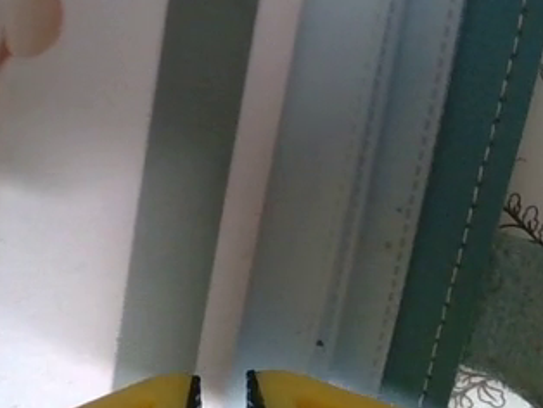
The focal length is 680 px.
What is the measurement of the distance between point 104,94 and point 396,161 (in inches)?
1.66

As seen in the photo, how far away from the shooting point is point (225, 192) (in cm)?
9.7

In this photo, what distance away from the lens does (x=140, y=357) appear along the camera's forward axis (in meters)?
0.106

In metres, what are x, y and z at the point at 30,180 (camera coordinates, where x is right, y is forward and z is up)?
(-0.037, 0.101, 0.004)

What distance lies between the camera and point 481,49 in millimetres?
89

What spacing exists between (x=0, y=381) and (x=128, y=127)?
0.166 feet

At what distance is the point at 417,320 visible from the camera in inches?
3.91

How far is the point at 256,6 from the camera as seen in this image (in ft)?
0.291

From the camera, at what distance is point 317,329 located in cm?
10.1

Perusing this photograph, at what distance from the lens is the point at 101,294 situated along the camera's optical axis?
105 millimetres

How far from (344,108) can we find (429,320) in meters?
0.033

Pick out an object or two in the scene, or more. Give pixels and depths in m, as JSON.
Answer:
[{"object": "wallet", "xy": [497, 76], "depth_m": 0.090}, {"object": "pale card", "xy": [56, 249], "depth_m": 0.104}]

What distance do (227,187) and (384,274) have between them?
25 millimetres

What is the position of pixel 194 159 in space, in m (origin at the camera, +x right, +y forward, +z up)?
(-0.011, 0.096, 0.006)

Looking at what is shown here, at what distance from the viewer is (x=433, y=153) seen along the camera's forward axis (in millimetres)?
92
